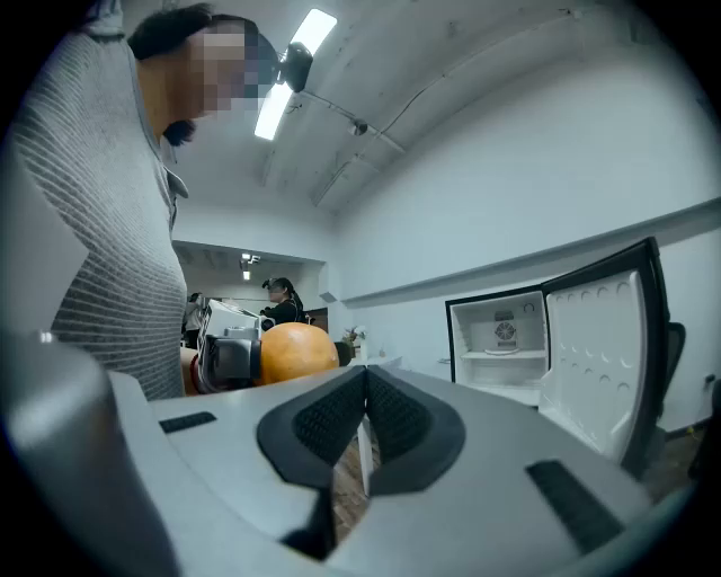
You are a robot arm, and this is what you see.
How much is the distance from the fruit at pixel column 296, row 352 to pixel column 382, row 126 in m? Use a full sentence. (Use "skip" if it's out of view.) As the crow flies, the fruit at pixel column 296, row 352 to pixel column 382, row 126 is 2.16 m.
camera to pixel column 247, row 166 distance pls
In m, please. Use a full sentence. In camera coordinates, pixel column 247, row 166 has a depth of 1.91 m.
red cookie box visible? No
